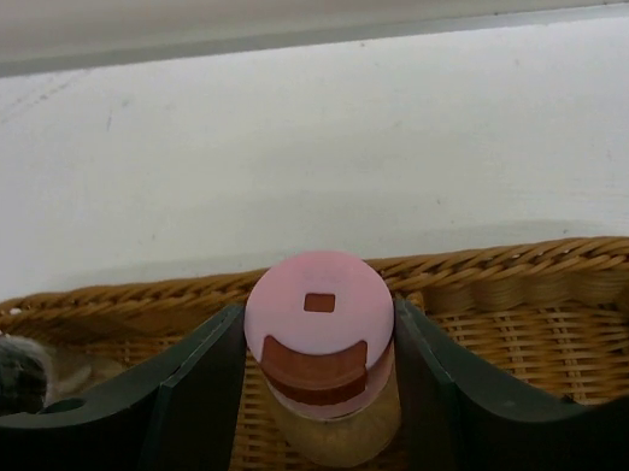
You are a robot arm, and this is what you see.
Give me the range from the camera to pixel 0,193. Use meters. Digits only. 0.427
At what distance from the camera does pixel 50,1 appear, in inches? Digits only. 17.7
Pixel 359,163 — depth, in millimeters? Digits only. 330
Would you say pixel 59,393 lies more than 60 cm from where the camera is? No
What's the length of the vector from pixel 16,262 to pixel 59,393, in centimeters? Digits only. 20.9
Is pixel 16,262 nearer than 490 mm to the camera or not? Yes
